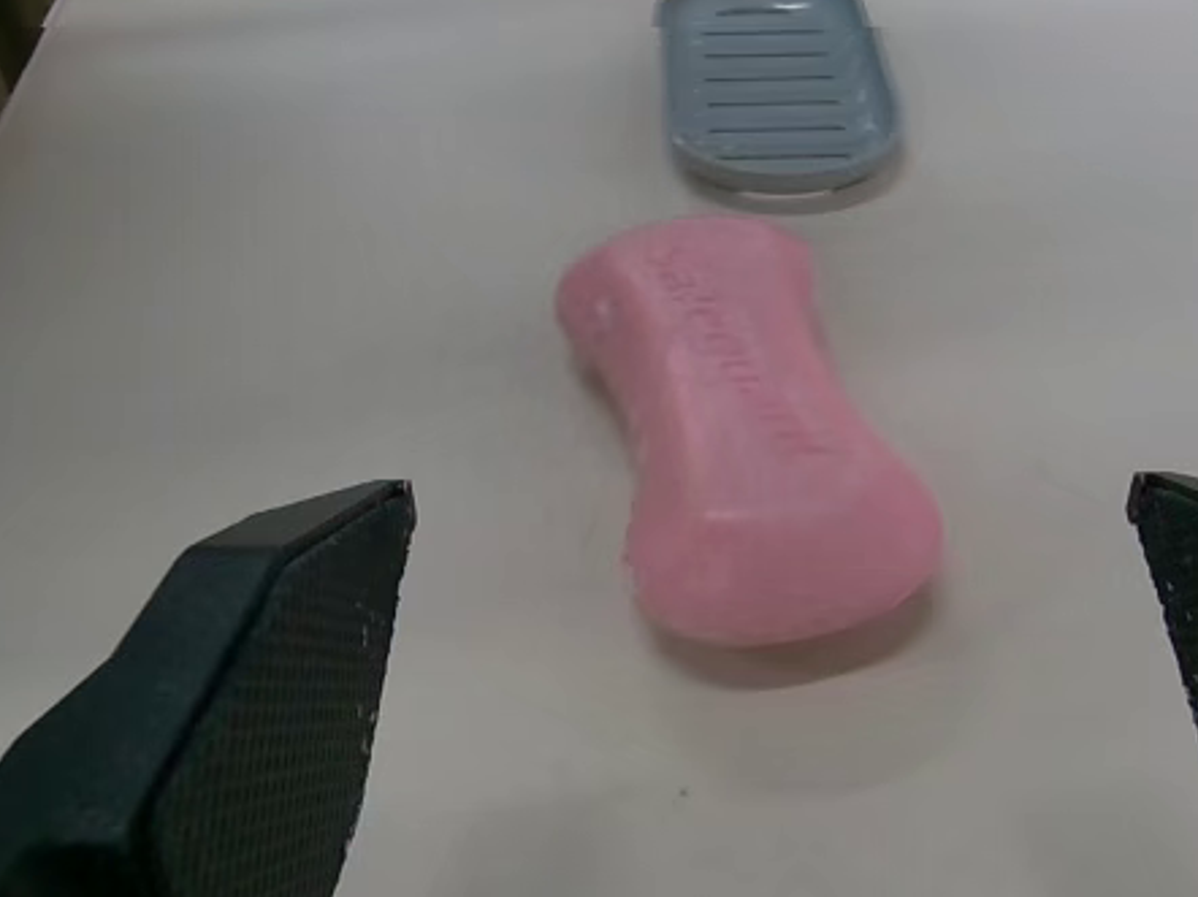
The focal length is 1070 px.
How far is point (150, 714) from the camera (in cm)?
6.1
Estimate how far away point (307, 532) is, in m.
0.079
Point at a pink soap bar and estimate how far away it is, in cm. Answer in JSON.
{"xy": [784, 529], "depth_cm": 15.3}
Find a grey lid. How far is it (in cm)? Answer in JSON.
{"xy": [784, 109], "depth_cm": 25.7}
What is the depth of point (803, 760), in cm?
15.8
